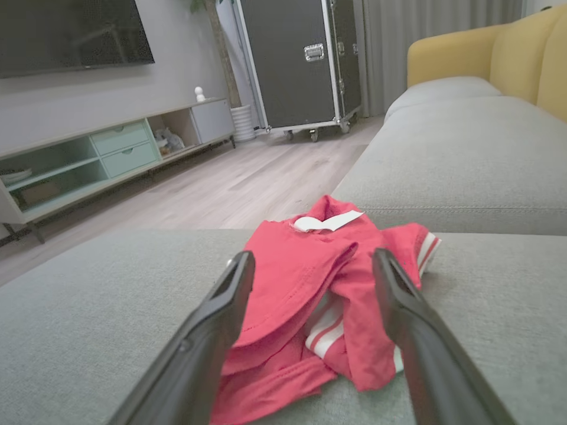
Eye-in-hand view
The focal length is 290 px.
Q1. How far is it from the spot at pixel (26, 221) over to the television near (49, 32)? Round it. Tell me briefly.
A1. Straight-line distance, the spot at pixel (26, 221) to the television near (49, 32): 1.2 m.

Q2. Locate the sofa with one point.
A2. (521, 165)

